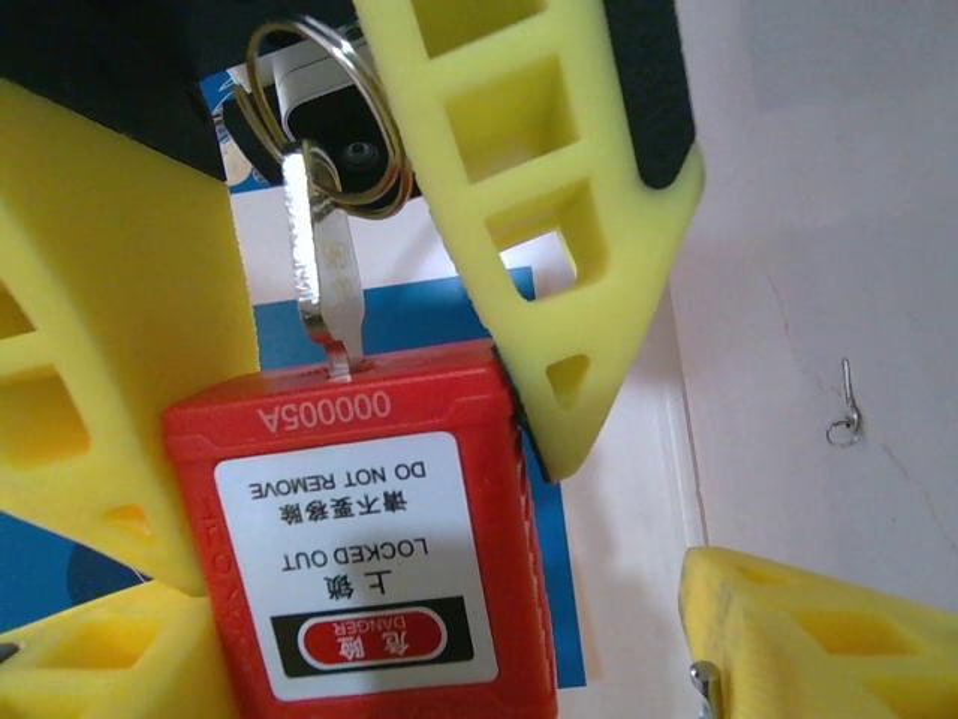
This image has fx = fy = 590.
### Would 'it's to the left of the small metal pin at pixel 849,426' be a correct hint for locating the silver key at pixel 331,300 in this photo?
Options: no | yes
yes

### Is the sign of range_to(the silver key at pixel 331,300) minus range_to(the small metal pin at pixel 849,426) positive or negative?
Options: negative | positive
negative

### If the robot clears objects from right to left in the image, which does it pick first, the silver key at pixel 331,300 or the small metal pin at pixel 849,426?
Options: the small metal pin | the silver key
the small metal pin

